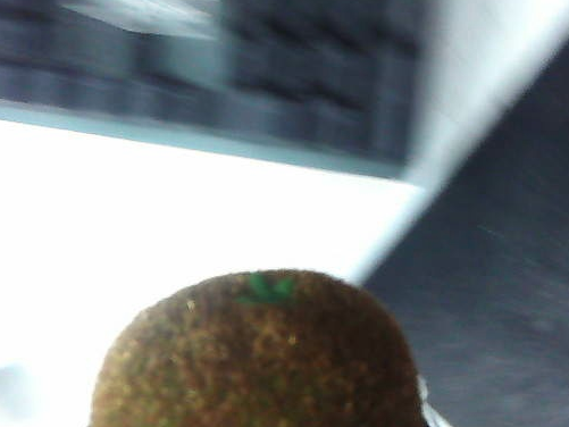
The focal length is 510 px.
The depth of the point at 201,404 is 6.8 centimetres.
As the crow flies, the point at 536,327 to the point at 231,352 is 17.2 centimetres.
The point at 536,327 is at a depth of 20.2 centimetres.
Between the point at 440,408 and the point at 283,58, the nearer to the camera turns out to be the point at 283,58.
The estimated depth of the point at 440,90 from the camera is 20.4 centimetres.
